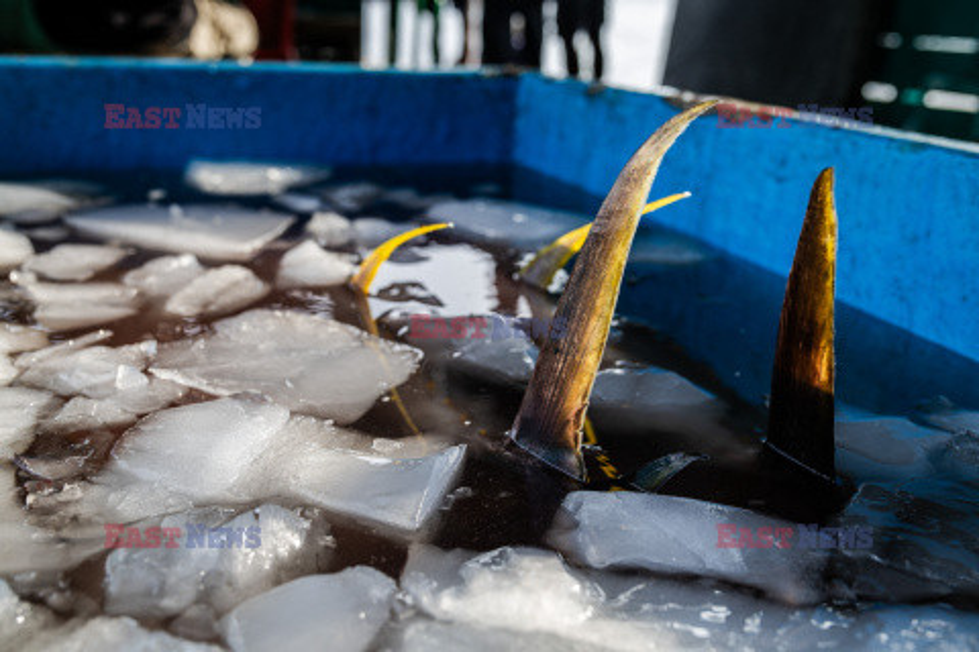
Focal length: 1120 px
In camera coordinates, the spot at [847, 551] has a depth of 703 mm.
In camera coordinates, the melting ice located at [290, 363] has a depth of 861 mm.
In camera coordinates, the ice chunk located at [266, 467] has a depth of 742 mm.
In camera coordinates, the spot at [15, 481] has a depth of 711 mm.
